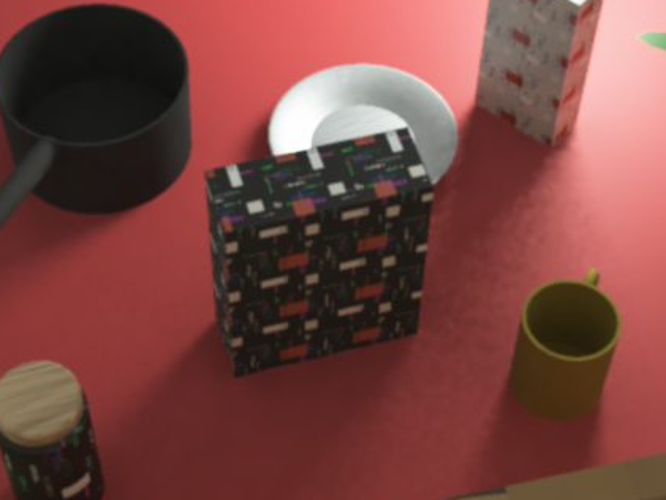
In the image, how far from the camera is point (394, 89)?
1442mm

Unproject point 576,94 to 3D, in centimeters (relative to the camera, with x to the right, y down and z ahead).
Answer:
(21.8, -13.9, 139.2)

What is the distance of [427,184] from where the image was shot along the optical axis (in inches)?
44.75

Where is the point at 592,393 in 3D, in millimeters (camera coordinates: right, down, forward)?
(206, 114, 1222)

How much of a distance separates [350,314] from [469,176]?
0.227 m

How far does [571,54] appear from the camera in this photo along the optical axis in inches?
52.15

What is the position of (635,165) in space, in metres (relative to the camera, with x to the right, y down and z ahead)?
(0.274, -0.077, 1.408)

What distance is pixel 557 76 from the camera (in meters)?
1.349

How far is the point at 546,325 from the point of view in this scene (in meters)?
1.262

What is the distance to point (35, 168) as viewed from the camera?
4.151ft

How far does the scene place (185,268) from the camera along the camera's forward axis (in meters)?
1.328

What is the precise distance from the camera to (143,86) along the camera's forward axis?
145.1cm

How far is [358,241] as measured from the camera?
116.1 centimetres

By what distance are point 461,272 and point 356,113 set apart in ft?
0.659
